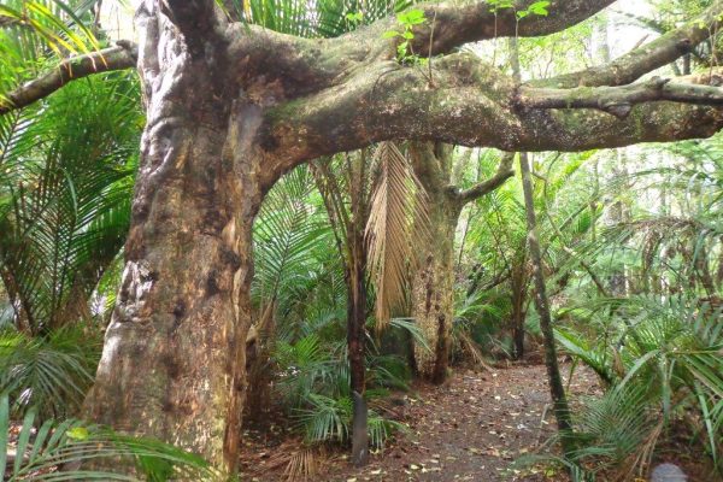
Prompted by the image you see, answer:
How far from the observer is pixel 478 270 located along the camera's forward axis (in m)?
8.64

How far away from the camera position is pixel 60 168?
3.29 m

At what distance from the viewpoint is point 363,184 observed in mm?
3789

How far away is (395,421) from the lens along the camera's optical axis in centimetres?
488

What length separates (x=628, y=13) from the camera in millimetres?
4836

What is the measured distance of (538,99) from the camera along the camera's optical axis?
282 cm

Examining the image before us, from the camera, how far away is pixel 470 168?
9242mm

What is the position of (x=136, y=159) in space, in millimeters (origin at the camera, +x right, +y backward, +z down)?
(-1561, -3707, -565)

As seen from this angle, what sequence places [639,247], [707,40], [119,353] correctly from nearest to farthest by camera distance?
[119,353], [639,247], [707,40]

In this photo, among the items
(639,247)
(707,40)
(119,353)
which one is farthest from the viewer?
(707,40)

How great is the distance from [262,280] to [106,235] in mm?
1565

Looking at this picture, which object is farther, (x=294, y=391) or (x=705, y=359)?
(x=294, y=391)

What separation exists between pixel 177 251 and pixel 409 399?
3509 mm

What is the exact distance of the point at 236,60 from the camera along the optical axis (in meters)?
2.83

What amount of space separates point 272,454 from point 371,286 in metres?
1.61

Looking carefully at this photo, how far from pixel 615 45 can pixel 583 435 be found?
12669 millimetres

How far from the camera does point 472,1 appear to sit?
135 inches

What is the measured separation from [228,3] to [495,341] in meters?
6.37

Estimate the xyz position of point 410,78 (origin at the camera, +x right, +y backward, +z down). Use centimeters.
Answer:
(27, -291, -88)

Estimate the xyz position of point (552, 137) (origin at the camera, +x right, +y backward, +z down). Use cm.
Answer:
(102, -285, -55)

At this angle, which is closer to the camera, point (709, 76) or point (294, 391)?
point (709, 76)

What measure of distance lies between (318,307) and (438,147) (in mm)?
2292

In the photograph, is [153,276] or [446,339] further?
[446,339]
